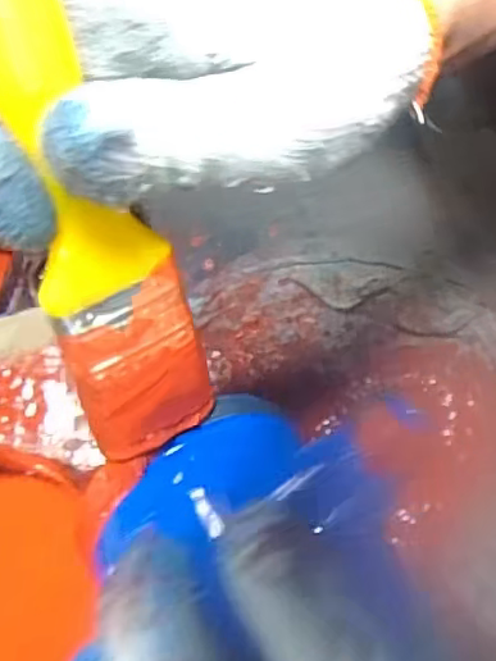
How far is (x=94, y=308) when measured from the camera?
18.7 centimetres

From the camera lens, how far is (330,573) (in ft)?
0.55

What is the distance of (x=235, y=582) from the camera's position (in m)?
0.17

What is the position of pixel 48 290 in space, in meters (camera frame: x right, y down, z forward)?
(-0.048, -0.011, 0.181)

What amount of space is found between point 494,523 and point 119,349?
504mm

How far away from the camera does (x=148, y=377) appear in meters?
0.20

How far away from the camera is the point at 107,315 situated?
0.19 m

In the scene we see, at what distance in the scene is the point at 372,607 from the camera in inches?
6.54

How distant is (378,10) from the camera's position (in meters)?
0.21

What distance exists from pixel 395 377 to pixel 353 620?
0.51m

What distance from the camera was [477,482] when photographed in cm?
62.7

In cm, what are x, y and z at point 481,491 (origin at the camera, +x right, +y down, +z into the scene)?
(19.9, 13.3, 62.4)

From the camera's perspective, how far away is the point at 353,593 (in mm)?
166

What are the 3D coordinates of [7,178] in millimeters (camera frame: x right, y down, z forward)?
(-52, -33, 157)
